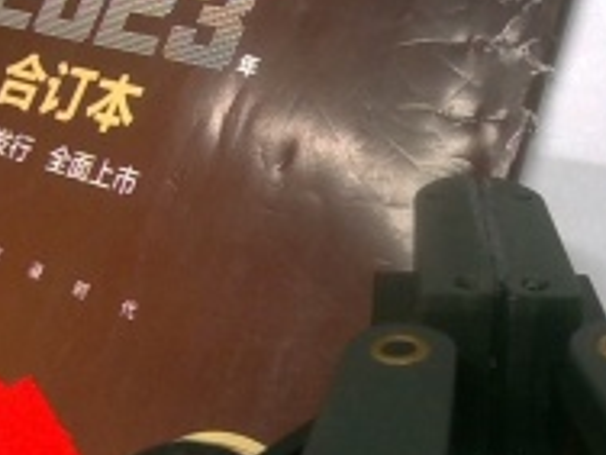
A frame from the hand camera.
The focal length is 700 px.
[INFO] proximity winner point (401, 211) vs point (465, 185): point (465, 185)
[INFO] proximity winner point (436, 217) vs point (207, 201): point (436, 217)
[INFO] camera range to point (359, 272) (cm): 12.6
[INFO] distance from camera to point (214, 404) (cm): 13.2
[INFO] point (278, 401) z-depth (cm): 12.0
